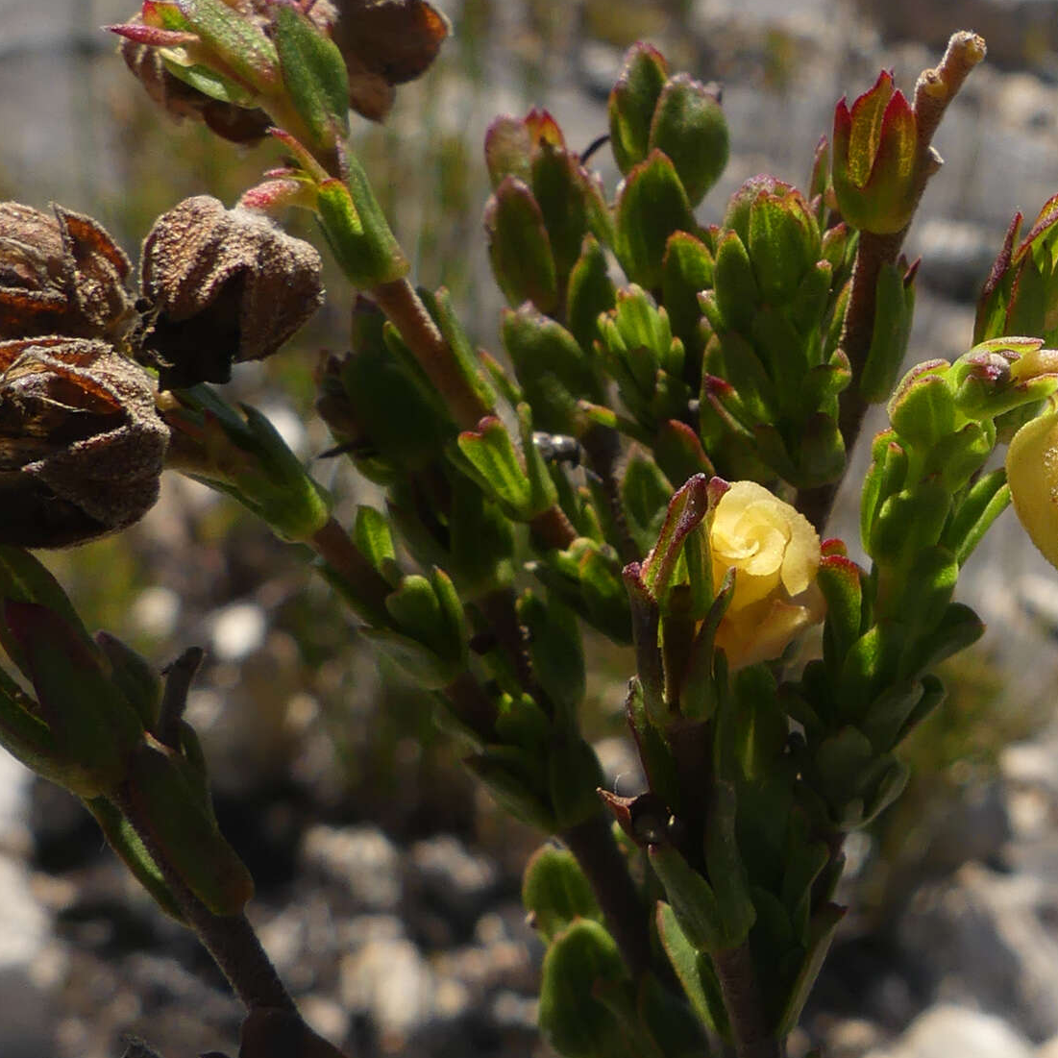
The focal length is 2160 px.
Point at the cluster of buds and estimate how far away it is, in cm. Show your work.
Location: (251, 36)
Edges: (129, 64), (432, 5)
Size in the image = sqrt((432 - 129)^2 + (64 - 5)^2) = 309 px
True size ≈ 1.9 cm
Depth = focal length * true size / size in the image = 2160 * 1.9 / 309 = 13.3 cm
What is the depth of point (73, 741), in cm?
12.2
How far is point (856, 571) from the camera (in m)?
0.126
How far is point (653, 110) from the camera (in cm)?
14.6
